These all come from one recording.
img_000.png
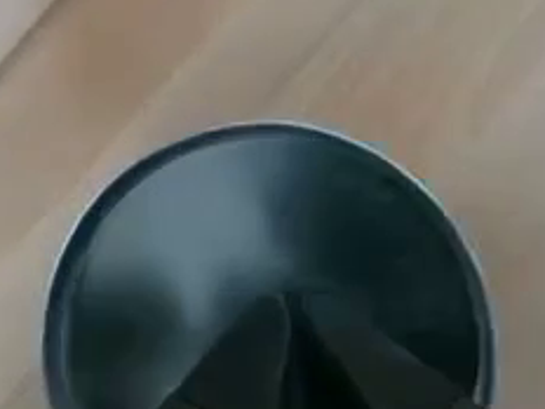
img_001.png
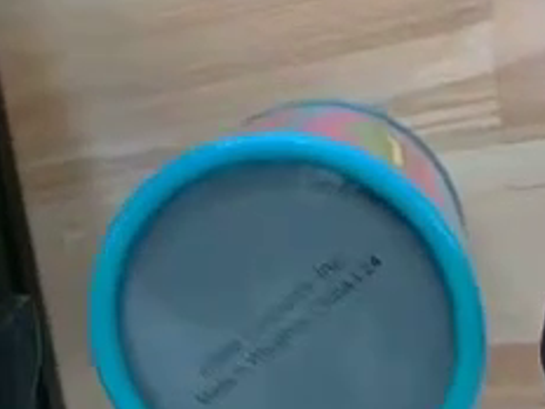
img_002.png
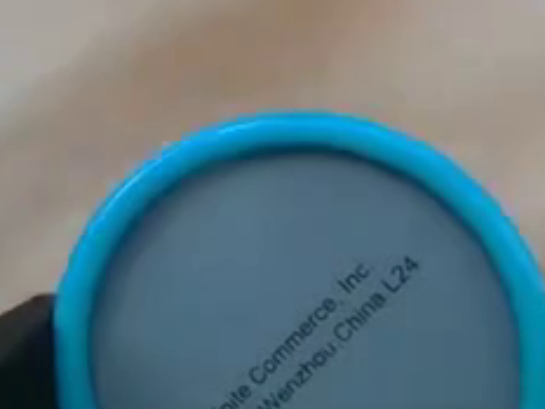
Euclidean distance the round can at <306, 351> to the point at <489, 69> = 4 in
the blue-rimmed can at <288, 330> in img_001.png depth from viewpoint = 5 in
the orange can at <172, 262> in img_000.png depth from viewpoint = 5 in
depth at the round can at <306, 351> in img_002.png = 4 in
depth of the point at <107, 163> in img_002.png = 8 in
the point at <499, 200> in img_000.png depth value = 8 in
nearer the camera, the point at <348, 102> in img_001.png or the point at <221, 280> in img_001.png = The point at <221, 280> in img_001.png
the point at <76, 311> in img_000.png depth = 5 in
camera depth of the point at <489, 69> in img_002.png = 7 in
